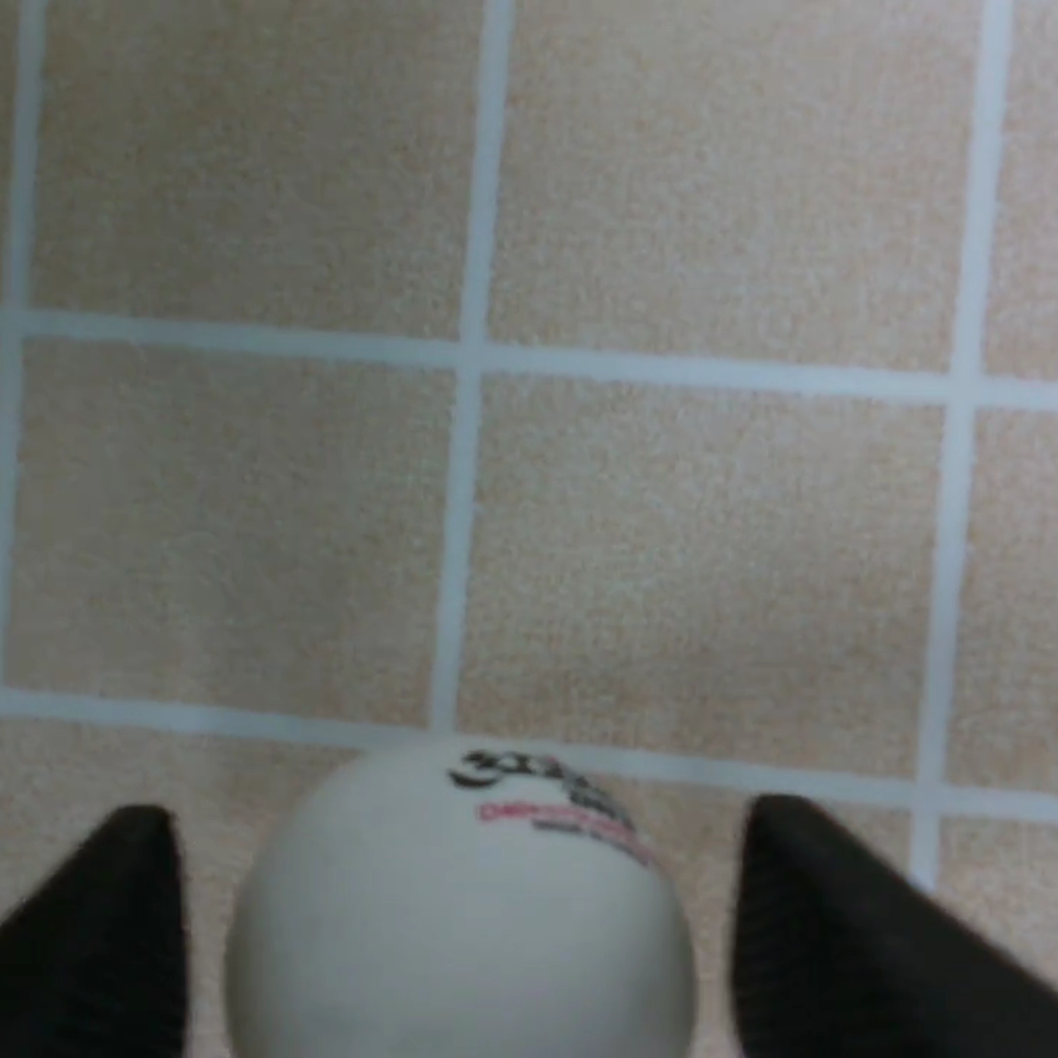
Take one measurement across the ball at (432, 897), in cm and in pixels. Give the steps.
True size ≈ 3.5 cm
Opposite edges: (238, 897), (676, 897)
Size in the image = 676 - 238 = 438 px
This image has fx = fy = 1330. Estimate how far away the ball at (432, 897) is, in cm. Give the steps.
Distance from the camera = focal length · true size / size in the image = 1330 · 3.5 / 438 = 10.6 cm
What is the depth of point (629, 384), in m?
0.133
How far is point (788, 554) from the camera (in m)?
0.132
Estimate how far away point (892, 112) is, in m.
0.131
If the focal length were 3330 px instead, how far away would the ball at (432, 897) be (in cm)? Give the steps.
Distance from the camera = focal length · true size / size in the image = 3330 · 3.5 / 438 = 26.6 cm
